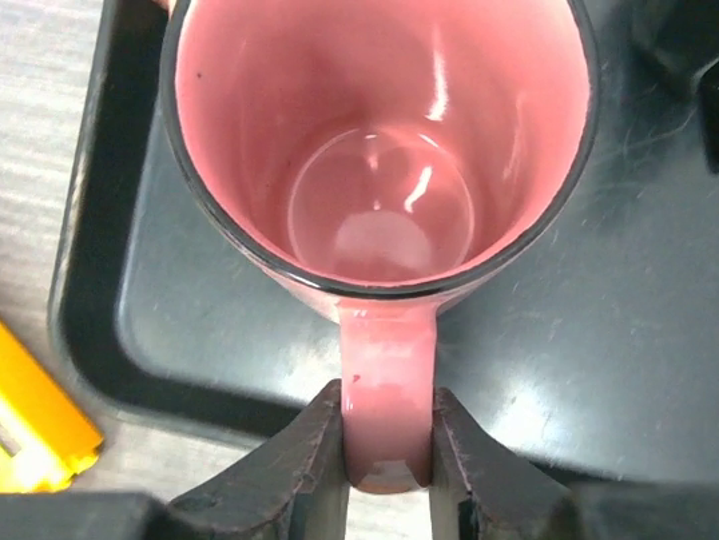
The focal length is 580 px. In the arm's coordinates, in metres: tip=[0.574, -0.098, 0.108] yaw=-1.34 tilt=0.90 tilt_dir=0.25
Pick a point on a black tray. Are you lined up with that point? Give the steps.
Black tray: pixel (708, 334)
Going straight down, the gripper lands at: (387, 398)
Gap right in the picture ≈ 0.124 m
Gap up in the picture ≈ 0.018 m
Picture right, in the arm's axes = (cos(yaw), sin(yaw)) = (cos(-1.34), sin(-1.34)) = (0.229, -0.973)
Picture up, in the arm's axes = (-sin(yaw), cos(yaw)) = (0.973, 0.229)
Move = gap right × picture right + gap up × picture up = 0.124 × (0.229, -0.973) + 0.018 × (0.973, 0.229) = (0.046, -0.117) m
Target = tip + move = (0.574, -0.098) + (0.046, -0.117) = (0.620, -0.215) m
Length of the move = √(0.046² + (-0.117)²) = 0.126 m
Lined up (within 0.02 m)? 0.126 ≥ 0.02, so no
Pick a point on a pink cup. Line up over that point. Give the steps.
Pink cup: pixel (374, 174)
Going straight down, the gripper lands at: (387, 398)
Gap right in the picture ≈ -0.003 m
Gap up in the picture ≈ 0.057 m
Picture right, in the arm's axes = (cos(yaw), sin(yaw)) = (cos(-1.34), sin(-1.34)) = (0.229, -0.973)
Picture up, in the arm's axes = (-sin(yaw), cos(yaw)) = (0.973, 0.229)
Move = gap right × picture right + gap up × picture up = -0.003 × (0.229, -0.973) + 0.057 × (0.973, 0.229) = (0.055, 0.016) m
Target = tip + move = (0.574, -0.098) + (0.055, 0.016) = (0.629, -0.082) m
Length of the move = √(0.055² + 0.016²) = 0.057 m
Lined up before the move (within 0.02 m)? 0.057 ≥ 0.02, so no
